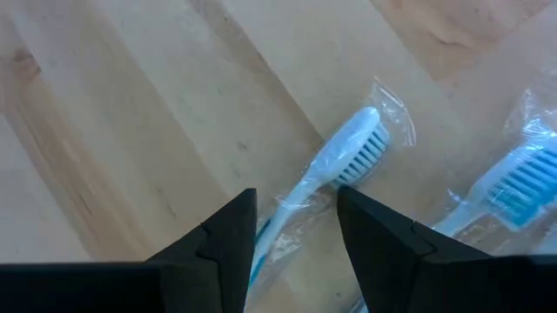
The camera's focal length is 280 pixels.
Q: Find the depth of the wrapped toothbrush at 335,167. In cm, please. Number only.
A: 9
Q: Am I right that point 143,96 is closer to the camera than point 401,18, or not? Yes or no?
A: No.
Q: Less than 5 centimetres between the lens and point 199,44? Yes or no?
A: No.
